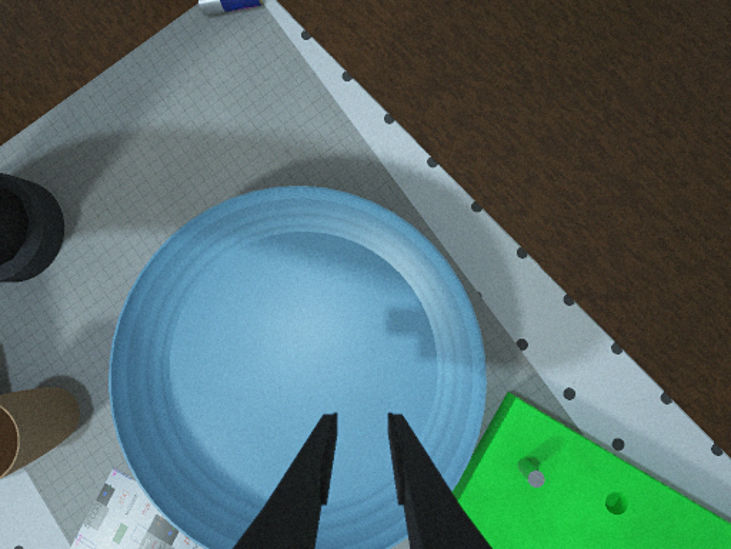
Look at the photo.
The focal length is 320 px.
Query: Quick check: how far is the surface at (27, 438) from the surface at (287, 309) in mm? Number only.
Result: 195
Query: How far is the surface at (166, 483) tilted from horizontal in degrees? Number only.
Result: 44
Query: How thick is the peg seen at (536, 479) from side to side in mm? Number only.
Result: 11
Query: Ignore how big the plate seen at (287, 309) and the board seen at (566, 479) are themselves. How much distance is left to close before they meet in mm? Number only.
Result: 18
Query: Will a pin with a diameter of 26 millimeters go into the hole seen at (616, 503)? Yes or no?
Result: no
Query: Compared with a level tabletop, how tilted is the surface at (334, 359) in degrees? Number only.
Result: 0
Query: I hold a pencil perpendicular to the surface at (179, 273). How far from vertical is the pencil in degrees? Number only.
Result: 37
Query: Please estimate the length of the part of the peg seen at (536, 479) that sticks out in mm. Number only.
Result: 17
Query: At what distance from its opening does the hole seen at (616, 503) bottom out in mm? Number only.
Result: 9
